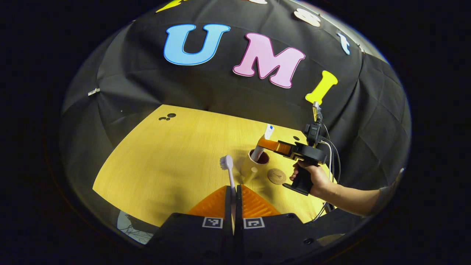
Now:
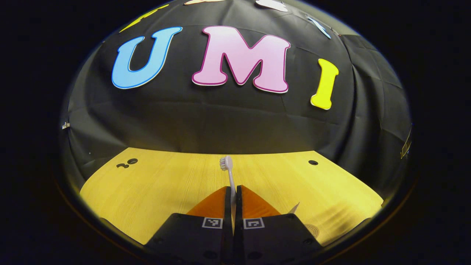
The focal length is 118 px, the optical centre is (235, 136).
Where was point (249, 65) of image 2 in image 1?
[270, 67]
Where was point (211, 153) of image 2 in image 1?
[230, 115]
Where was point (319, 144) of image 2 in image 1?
[304, 126]
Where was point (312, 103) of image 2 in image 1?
[306, 98]
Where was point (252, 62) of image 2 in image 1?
[273, 66]
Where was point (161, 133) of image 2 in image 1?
[199, 98]
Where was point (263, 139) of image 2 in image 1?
[266, 113]
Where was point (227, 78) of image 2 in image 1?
[254, 73]
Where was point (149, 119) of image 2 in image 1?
[192, 87]
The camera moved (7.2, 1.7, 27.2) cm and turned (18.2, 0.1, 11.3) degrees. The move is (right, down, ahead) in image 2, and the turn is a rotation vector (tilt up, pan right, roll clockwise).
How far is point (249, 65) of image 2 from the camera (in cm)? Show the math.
Match in image 1: (270, 67)
Lens distortion: too large to triangulate
Depth by eye ≈ 34.4 cm
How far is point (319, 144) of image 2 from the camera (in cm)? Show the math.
Match in image 1: (304, 126)
Lens distortion: too large to triangulate
Depth by eye ≈ 56.5 cm
